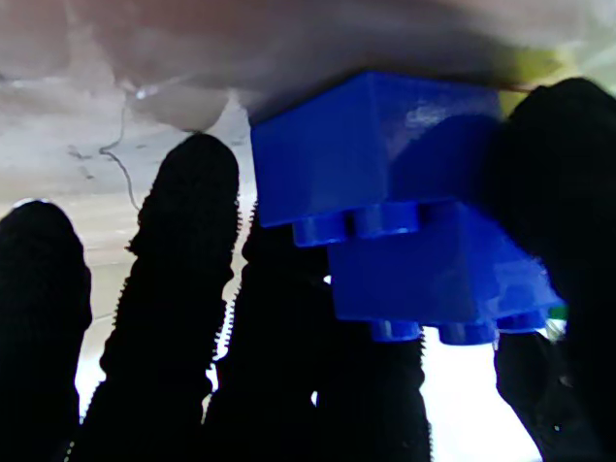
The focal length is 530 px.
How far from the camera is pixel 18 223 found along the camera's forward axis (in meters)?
0.09

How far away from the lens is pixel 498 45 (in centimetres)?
7.9

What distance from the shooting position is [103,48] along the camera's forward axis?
0.194 ft

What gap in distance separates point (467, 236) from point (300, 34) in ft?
0.13

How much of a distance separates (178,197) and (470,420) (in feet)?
2.20

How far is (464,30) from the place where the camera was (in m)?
0.07

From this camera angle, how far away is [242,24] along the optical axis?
0.06 metres

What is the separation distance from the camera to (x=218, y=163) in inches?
3.68

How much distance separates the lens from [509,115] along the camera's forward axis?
0.09 m

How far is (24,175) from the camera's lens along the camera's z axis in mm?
107

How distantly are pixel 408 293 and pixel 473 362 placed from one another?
0.66 metres

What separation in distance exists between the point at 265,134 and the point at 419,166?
0.03 meters

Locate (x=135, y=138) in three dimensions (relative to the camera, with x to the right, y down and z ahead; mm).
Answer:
(-32, -17, 94)

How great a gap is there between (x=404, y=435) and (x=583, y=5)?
77 millimetres

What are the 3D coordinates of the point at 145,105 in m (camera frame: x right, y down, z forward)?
(-0.025, -0.019, 0.079)

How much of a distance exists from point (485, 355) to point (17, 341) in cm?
70.0

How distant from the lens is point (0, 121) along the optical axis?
0.08m

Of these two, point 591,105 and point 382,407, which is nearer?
point 591,105

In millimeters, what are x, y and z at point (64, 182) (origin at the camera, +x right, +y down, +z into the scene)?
(-59, -12, 121)

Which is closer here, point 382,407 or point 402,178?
point 402,178
